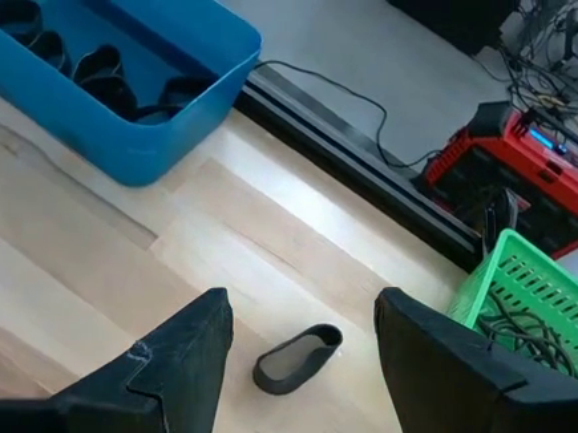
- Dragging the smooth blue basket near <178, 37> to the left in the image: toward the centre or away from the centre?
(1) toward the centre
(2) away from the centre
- 2
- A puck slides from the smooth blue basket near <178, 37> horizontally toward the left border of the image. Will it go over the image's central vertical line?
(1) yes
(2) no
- 2
